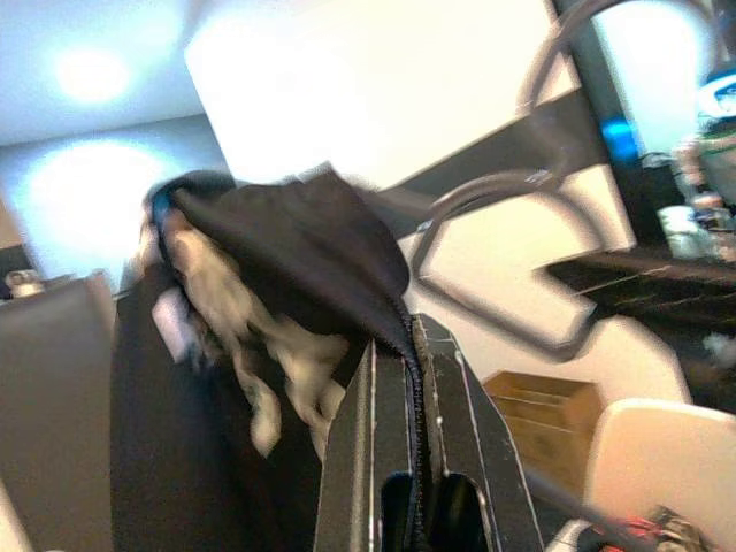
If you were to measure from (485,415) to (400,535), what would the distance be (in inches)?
0.82

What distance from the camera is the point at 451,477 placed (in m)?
0.060

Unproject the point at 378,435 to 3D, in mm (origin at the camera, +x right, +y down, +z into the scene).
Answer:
(1, 23, 65)

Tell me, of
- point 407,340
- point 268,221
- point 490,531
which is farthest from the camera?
point 268,221

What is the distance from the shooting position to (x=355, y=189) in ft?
0.424

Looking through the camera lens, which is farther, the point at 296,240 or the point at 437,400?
the point at 296,240

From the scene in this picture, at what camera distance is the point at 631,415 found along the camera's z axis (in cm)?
72.4

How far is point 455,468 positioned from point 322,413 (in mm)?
61

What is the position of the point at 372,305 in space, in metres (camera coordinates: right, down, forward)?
(0.000, 0.006, 0.090)

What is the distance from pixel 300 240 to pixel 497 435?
0.205ft

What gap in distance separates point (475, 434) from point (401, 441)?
11 mm

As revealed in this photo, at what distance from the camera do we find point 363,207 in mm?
120

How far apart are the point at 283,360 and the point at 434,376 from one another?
5.4cm

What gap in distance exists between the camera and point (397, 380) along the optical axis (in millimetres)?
74

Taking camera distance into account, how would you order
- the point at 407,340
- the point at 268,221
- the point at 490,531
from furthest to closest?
the point at 268,221 > the point at 407,340 > the point at 490,531

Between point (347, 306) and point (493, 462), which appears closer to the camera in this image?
point (493, 462)

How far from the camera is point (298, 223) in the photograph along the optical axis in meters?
0.113

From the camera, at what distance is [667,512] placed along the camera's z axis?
0.674 meters

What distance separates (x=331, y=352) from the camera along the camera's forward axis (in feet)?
0.365

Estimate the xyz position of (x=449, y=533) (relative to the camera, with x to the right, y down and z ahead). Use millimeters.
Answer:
(11, 36, 63)

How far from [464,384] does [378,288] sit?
0.097 feet

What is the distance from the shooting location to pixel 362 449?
6.4 centimetres
